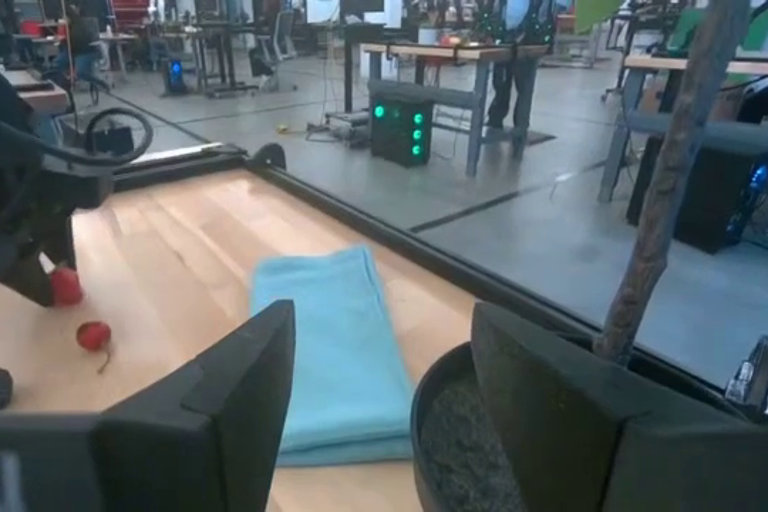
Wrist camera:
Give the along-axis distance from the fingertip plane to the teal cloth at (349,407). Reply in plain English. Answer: The gripper's remaining advance to be level with the teal cloth at (349,407) is 14.2 cm.
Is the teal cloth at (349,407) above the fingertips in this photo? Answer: No.
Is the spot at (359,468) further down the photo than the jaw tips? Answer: Yes.
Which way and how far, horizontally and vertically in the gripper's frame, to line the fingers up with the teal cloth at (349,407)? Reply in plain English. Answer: To center the teal cloth at (349,407) on the tool axis, the gripper moves 0.4 cm left and 13.5 cm down.
